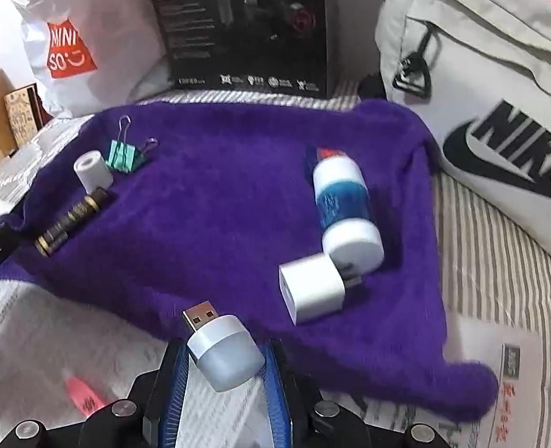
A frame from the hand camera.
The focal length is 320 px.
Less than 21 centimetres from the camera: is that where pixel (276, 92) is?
nope
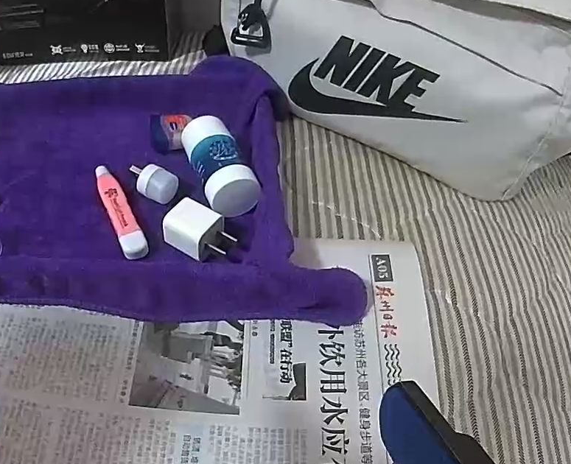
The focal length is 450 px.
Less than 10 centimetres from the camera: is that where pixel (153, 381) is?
nope
